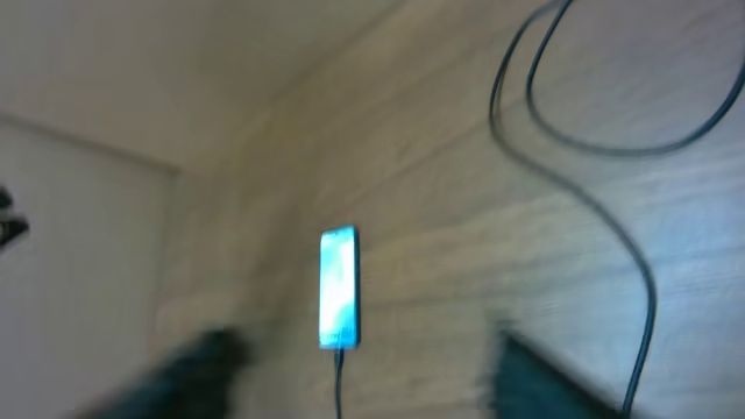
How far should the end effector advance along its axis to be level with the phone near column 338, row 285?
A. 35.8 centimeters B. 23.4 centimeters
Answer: A
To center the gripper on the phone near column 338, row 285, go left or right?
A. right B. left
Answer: B
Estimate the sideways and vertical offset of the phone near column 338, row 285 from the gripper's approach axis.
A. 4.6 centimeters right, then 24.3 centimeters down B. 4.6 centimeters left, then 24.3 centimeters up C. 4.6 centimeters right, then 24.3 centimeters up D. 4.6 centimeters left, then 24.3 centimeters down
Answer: D
